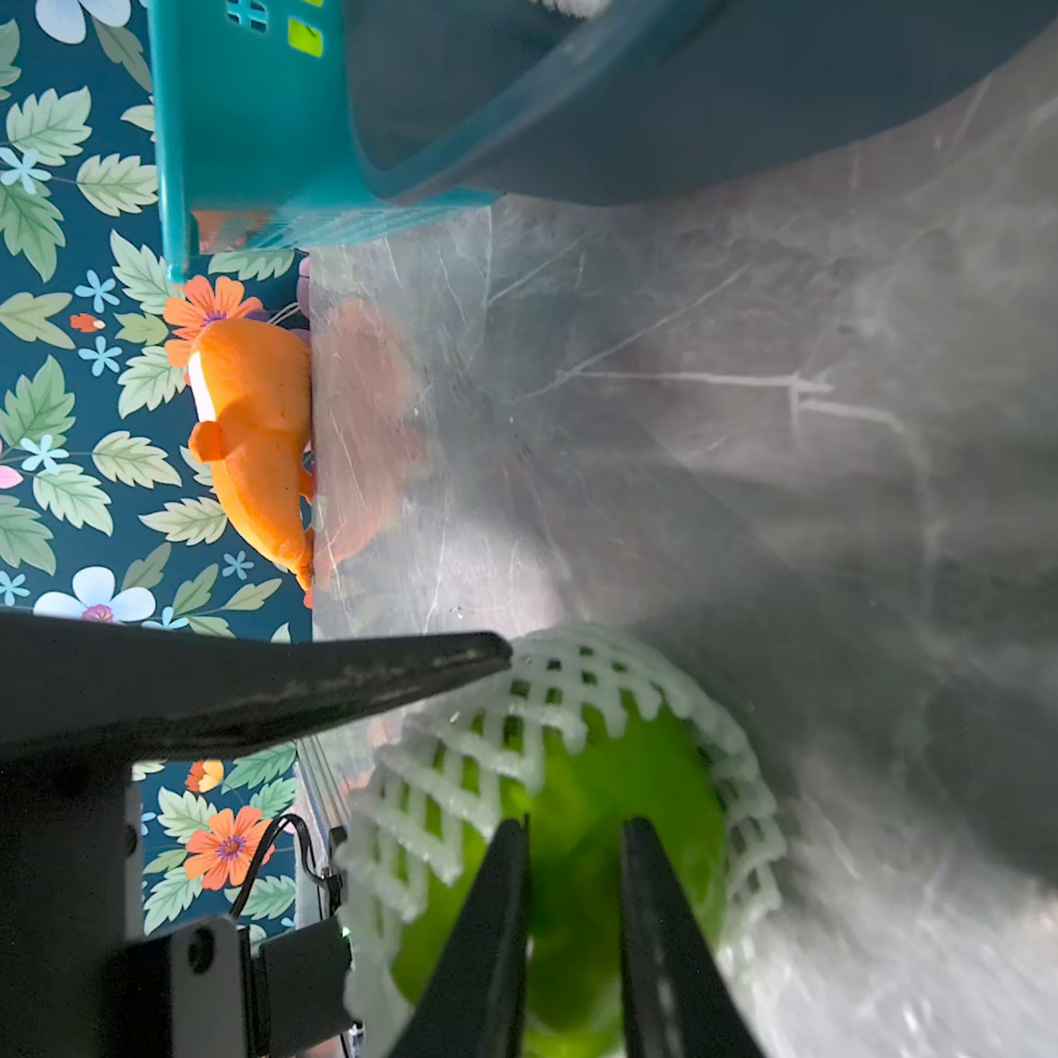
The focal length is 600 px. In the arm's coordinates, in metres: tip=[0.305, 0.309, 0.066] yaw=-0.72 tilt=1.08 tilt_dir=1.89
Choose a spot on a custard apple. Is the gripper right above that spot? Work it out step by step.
Custard apple: pixel (602, 793)
Spot straight below the gripper: (563, 851)
Error right in the picture ≈ 0.000 m
Error up in the picture ≈ 0.006 m
Picture right, in the arm's axes = (cos(yaw), sin(yaw)) = (cos(-0.72), sin(-0.72)) = (0.752, -0.659)
Picture up, in the arm's axes = (-sin(yaw), cos(yaw)) = (0.659, 0.752)
Move = error right × picture right + error up × picture up = 0.000 × (0.752, -0.659) + 0.006 × (0.659, 0.752) = (0.004, 0.005) m
Goal = tip + move = (0.305, 0.309) + (0.004, 0.005) = (0.309, 0.314) m
Distance to move = √(0.004² + 0.005²) = 0.006 m
Lined up (within 0.02 m)? 0.006 < 0.02, so yes
